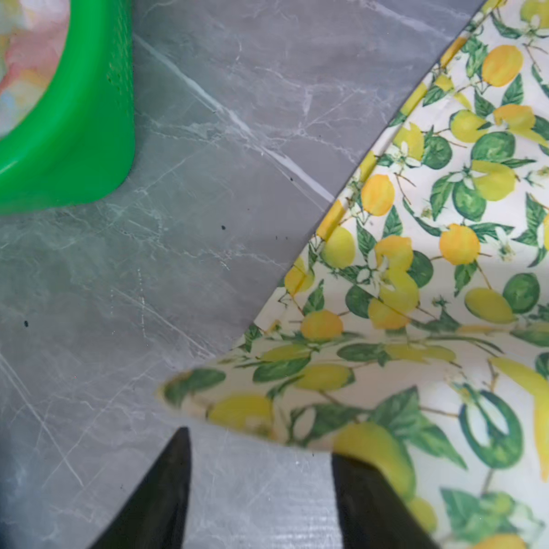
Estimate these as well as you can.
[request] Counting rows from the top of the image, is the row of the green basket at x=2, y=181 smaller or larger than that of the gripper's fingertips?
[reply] Smaller
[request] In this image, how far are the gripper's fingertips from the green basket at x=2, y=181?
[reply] Approx. 12.0 centimetres
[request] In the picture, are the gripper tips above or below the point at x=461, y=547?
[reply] Above
